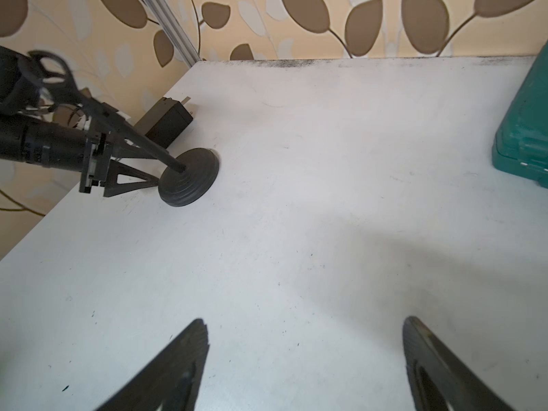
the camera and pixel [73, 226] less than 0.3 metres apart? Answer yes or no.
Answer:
No
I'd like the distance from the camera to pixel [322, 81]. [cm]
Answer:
The depth is 43.1 centimetres.
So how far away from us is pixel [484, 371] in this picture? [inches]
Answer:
Depth: 6.4 inches.
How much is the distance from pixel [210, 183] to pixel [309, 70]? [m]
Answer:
Just about 0.295 metres.
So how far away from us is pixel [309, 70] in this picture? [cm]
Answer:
Estimated at 46.6 centimetres.
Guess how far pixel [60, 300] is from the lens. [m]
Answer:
Looks like 0.401 metres.
